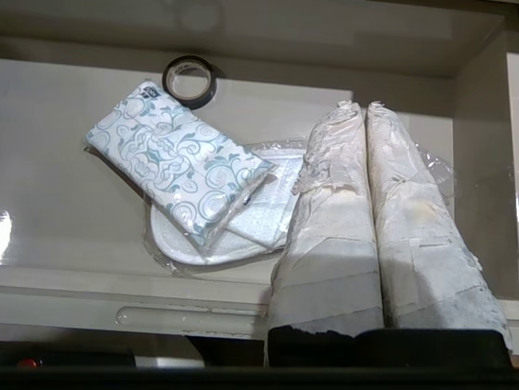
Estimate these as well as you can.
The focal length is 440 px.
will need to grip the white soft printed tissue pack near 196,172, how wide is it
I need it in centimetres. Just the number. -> 9.3
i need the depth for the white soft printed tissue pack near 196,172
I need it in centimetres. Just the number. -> 43.5
